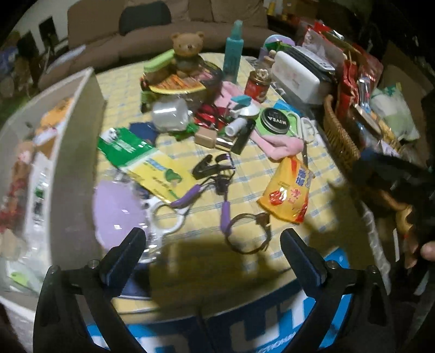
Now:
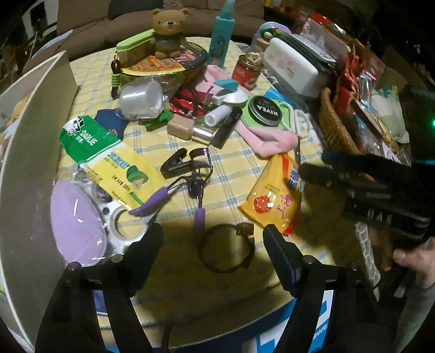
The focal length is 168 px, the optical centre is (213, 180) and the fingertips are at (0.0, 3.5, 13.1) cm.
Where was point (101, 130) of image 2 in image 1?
[137, 140]
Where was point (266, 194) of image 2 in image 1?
[279, 189]
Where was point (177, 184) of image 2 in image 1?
[206, 183]
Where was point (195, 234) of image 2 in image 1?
[222, 224]
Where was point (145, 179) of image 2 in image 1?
[179, 180]
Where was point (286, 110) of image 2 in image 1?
[294, 119]
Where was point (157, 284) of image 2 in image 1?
[192, 266]
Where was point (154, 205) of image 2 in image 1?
[189, 199]
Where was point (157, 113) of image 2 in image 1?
[185, 126]
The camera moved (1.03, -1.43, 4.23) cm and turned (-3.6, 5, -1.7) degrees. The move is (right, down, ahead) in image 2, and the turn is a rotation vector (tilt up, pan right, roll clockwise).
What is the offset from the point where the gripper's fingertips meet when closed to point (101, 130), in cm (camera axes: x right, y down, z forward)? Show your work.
Same point in image 1: (137, 140)
Lens distortion: too large to triangulate
Depth by eye ≈ 17.0 cm
Right of the camera ≈ -14.3 cm
Down from the camera ≈ -6.3 cm
From the fingertips = (right, down, depth) - fingertips = (-14.3, -6.3, 17.0) - (0.0, 3.5, 13.1) = (-14.3, -9.8, 3.9) cm
Between the fingers? no
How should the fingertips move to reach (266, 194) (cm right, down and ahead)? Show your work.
Same point in image 1: (279, 189)
Lens distortion: small
With the camera's turn undone = (279, 189) rotated by (3.6, -5, 1.7) degrees = (262, 180)
Parallax in y = 180 - 194 = -14 px
Pixels from centre = 180 - 180 = 0 px
Depth = (focal length × move down - pixels from centre × move ahead) / parallax = (168 × (-1.43) - 0 × 4.23) / (-14) = (-240.24 - 0) / (-14) = -240.24 / (-14) = 17.2 cm
Right of the camera ≈ 5.6 cm
Down from the camera ≈ 1.5 cm
From the fingertips = (right, down, depth) - fingertips = (5.6, 1.5, 17.2) - (0.0, 3.5, 13.1) = (5.6, -2.0, 4.1) cm
Between the fingers? no
